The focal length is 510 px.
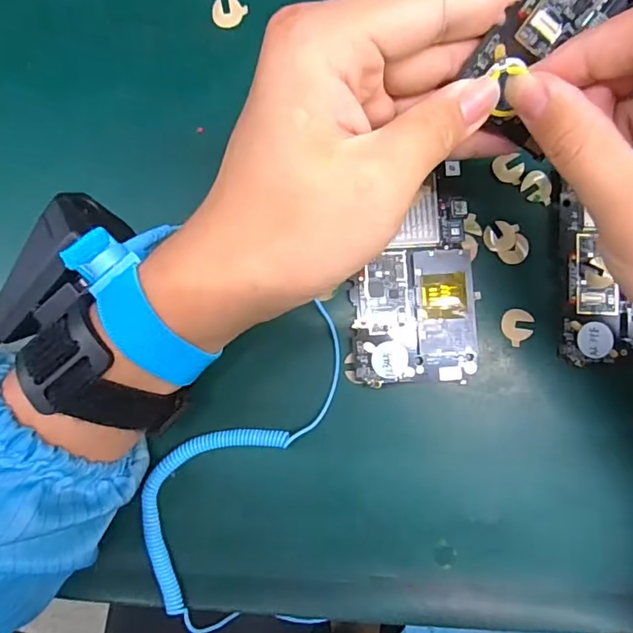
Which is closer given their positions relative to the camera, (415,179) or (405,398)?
(415,179)

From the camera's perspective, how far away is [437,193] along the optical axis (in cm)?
27.6

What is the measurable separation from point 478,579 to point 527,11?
10.39 inches

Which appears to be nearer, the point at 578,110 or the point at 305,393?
the point at 578,110

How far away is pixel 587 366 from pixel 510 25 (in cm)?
18.1

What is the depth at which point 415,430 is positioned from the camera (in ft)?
0.892

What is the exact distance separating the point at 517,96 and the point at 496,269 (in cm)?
11.3

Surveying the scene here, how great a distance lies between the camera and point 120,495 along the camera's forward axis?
0.737 ft

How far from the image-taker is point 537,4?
6.71 inches

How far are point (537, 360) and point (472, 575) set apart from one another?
11.9 centimetres

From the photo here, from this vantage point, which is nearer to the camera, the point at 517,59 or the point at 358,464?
the point at 517,59

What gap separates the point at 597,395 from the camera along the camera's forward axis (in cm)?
27.1

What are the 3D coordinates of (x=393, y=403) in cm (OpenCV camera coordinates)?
(4.2, 4.7, 27.2)

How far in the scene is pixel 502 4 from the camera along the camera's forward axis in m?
0.169

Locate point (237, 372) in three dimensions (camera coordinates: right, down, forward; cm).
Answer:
(-4.2, 3.0, 27.6)

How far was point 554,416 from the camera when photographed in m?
0.272

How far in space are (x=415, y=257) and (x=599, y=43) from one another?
0.131 metres

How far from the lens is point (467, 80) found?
0.598 ft

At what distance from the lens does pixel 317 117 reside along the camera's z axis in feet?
0.511

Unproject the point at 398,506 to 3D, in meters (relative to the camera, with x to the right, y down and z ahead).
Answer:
(0.044, 0.101, 0.270)

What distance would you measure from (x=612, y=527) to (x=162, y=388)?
24.5 cm
